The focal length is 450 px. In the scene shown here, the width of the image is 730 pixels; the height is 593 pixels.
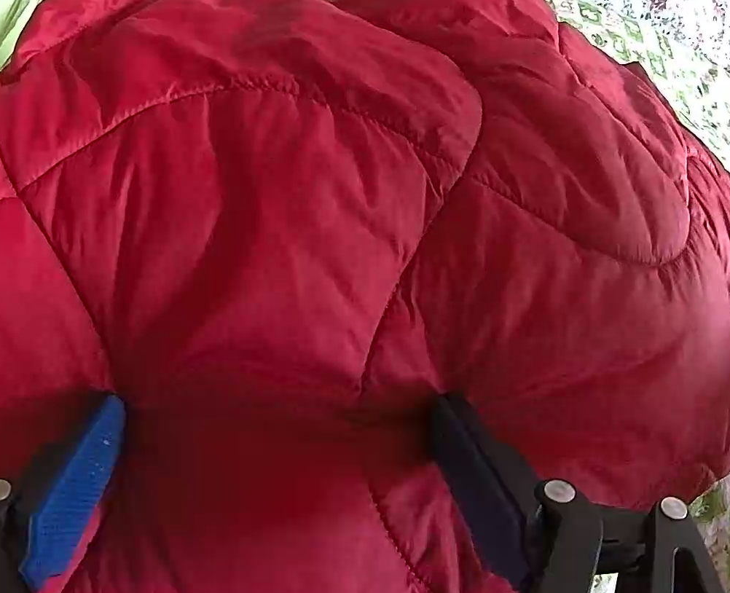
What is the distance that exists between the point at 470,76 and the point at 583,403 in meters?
0.127

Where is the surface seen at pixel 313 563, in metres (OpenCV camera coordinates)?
(-0.008, 0.057, 0.084)

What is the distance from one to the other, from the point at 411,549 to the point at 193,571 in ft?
0.159

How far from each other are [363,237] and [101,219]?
0.213 feet

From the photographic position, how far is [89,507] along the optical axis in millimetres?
70

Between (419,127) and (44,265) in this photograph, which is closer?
(44,265)

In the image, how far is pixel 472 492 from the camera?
84 millimetres

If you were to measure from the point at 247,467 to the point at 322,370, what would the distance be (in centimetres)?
2.7

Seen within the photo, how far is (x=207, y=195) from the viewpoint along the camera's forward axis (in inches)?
4.05

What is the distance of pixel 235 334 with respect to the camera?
0.092 m

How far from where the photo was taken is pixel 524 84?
15.9 centimetres

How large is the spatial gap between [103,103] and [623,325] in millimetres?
169

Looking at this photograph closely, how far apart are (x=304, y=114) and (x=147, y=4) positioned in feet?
0.392

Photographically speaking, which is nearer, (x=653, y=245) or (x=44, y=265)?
(x=44, y=265)

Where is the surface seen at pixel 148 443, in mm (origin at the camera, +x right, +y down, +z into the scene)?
(-48, 34, 89)

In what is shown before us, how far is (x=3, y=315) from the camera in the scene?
3.26 inches

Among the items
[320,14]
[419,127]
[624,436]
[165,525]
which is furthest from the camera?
[320,14]

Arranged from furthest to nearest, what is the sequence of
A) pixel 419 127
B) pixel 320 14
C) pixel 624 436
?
pixel 320 14
pixel 419 127
pixel 624 436

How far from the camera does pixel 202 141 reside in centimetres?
11.0

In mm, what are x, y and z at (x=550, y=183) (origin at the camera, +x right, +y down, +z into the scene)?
(60, -34, 131)

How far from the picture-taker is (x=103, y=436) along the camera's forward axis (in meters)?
0.080

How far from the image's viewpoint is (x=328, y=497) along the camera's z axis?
0.089 metres

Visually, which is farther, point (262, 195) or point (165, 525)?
point (262, 195)
